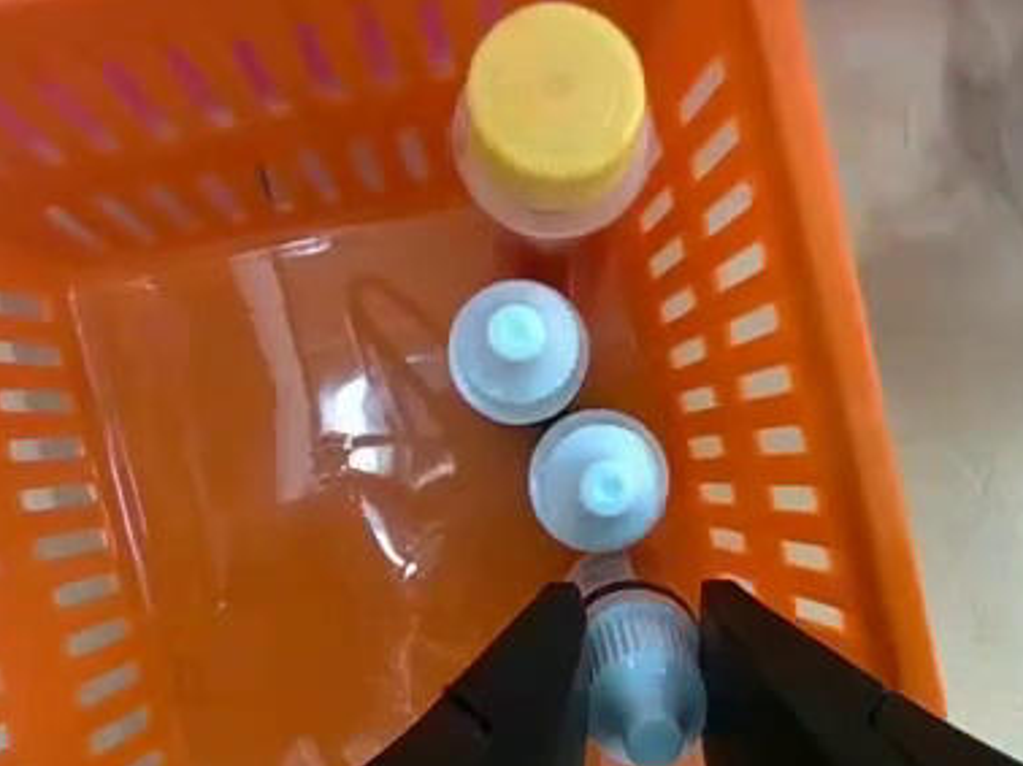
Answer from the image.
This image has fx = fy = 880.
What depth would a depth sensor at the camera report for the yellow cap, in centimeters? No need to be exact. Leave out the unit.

8

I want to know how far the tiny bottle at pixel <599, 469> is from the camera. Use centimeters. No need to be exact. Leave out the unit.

10

